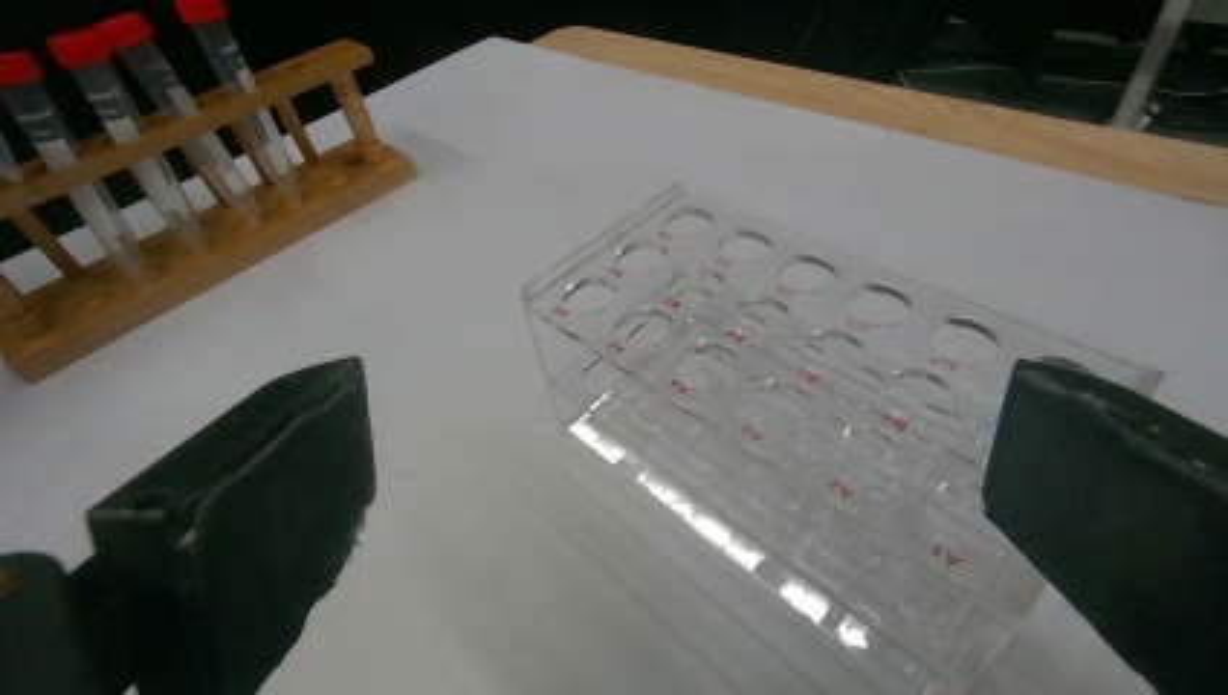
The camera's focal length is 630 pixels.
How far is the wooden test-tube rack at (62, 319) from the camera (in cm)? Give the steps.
Real span ≈ 8.6 cm
Opposite edges: (145, 126), (225, 277)
Span in pixels = √((225 − 145)² + (277 − 126)²) = 171 px
Depth = focal length × real span ÷ span in pixels = 630 × 8.6 ÷ 171 = 31.7 cm
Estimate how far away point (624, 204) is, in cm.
36.4
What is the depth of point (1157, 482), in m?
0.062
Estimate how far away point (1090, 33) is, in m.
1.747
